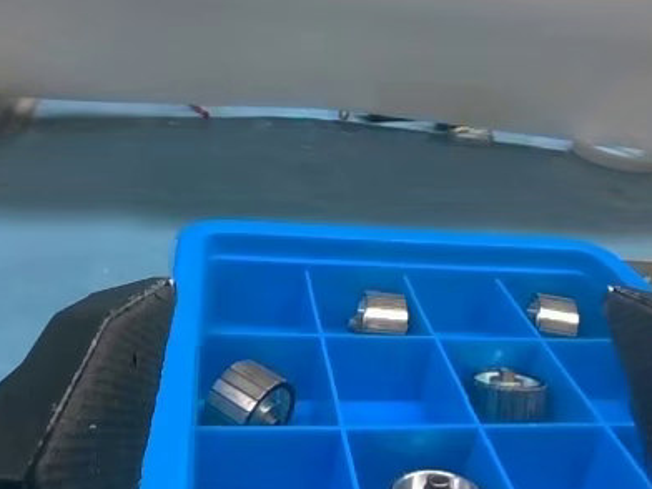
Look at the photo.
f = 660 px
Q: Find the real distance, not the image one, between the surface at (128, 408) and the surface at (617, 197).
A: 23.2 inches
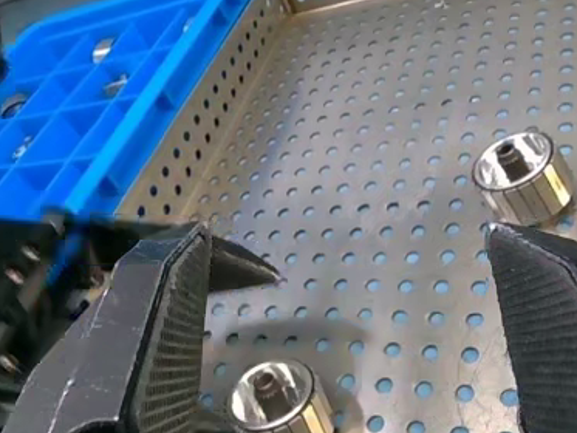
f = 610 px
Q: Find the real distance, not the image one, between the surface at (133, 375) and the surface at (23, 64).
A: 20.5 inches
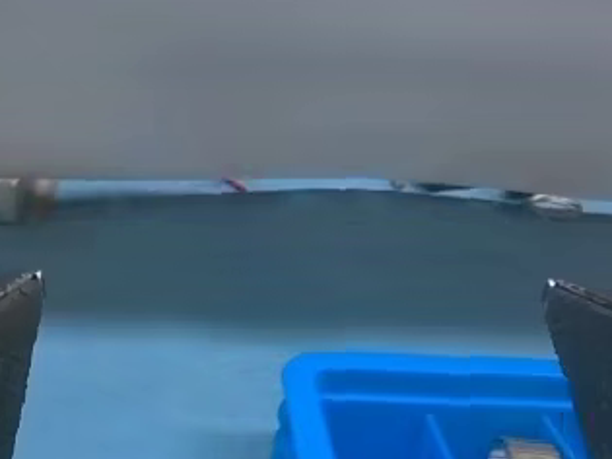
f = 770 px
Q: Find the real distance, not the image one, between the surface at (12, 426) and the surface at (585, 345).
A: 2.8 inches
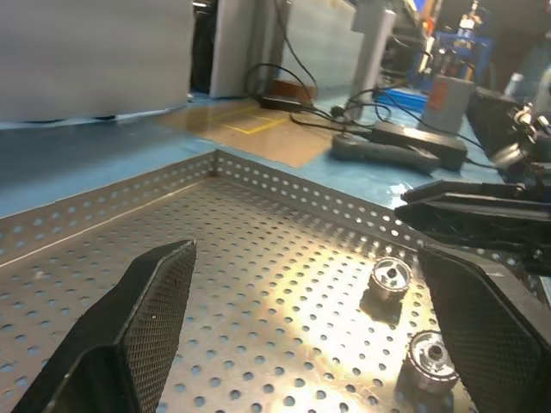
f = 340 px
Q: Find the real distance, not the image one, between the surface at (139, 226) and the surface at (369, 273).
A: 9.2 inches
